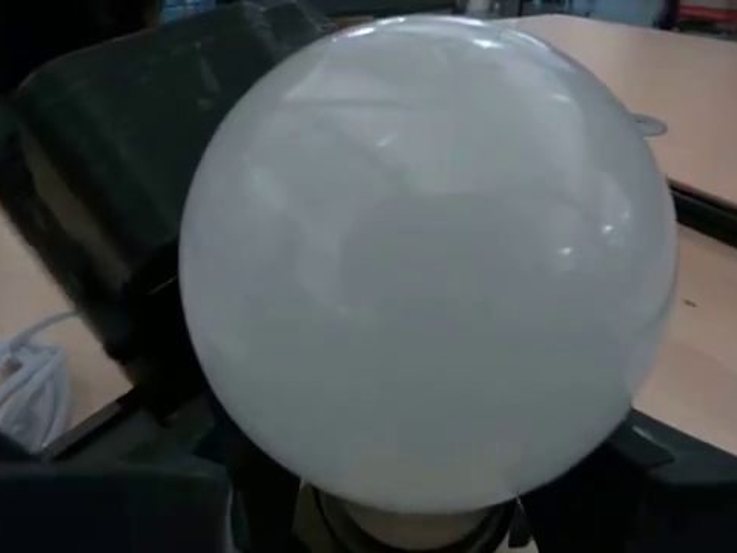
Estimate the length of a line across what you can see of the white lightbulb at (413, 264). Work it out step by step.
Real size ≈ 6.2 cm
Endpoints: (181, 264), (674, 264)
Size in the image = 674 - 181 = 493 px
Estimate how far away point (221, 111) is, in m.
0.086
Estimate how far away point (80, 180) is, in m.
0.081
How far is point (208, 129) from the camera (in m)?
0.084
